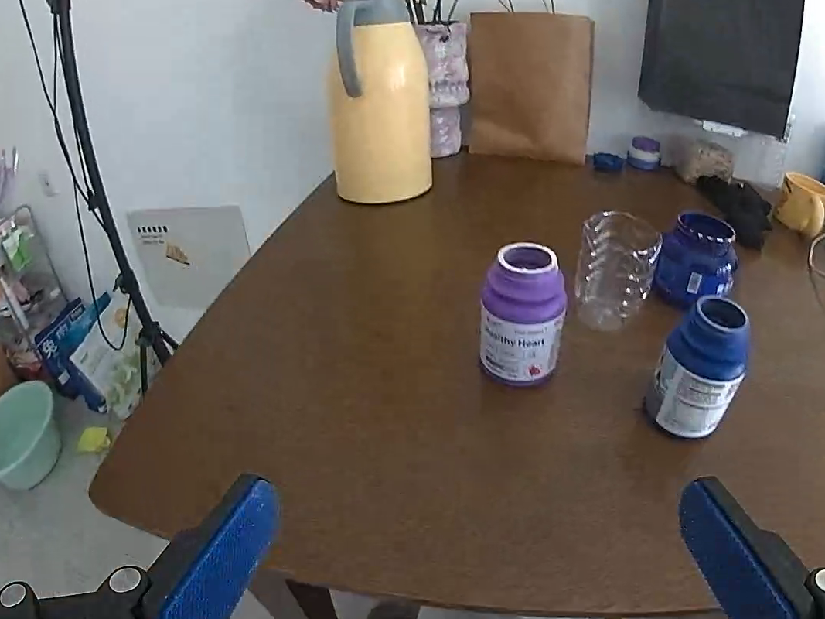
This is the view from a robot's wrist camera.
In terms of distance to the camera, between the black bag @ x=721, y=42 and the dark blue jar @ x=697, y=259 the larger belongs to the black bag.
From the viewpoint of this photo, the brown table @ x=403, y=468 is 0.314 m away.
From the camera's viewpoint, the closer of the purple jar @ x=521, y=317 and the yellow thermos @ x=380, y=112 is the purple jar.
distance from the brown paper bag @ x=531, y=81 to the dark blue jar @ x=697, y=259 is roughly 0.481 m
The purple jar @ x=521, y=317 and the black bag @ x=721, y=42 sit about 0.629 m from each other.
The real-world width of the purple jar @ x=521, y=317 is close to 0.061 m.
